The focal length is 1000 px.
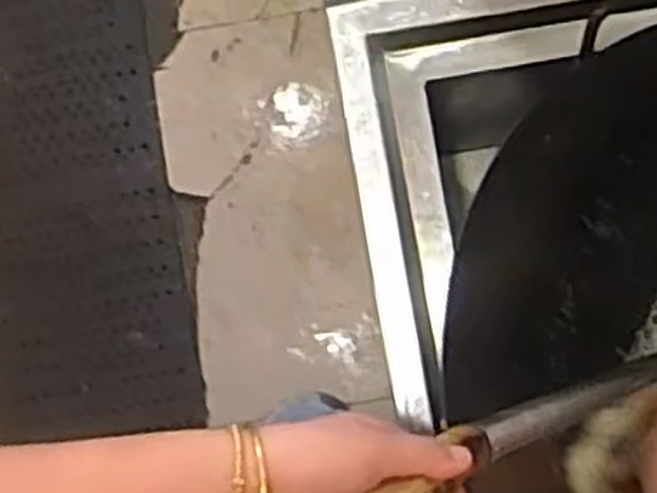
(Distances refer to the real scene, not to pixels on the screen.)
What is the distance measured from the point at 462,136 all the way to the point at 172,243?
1.963 ft

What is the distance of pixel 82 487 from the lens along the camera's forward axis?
17.41 inches

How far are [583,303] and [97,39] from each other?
3.212 ft

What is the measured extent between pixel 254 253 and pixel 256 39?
0.32 m

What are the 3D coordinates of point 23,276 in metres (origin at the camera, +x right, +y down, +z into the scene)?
(-0.428, 0.043, 1.441)

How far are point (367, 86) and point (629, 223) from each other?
226 millimetres

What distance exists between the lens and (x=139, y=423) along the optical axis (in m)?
1.41

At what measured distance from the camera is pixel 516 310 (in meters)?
0.71

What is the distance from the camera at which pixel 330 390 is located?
137.1cm

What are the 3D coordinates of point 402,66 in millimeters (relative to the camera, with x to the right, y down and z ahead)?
(54, -128, 716)

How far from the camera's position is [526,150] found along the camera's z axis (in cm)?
67.5

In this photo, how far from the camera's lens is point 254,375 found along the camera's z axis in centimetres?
139.5

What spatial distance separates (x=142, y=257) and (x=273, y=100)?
0.982 ft

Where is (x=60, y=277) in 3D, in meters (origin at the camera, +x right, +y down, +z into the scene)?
(-0.377, 0.045, 1.441)

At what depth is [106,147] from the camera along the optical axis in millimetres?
1462

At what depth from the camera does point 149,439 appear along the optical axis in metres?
0.46

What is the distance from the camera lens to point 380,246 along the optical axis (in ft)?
2.28

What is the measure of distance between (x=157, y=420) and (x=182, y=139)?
400 millimetres
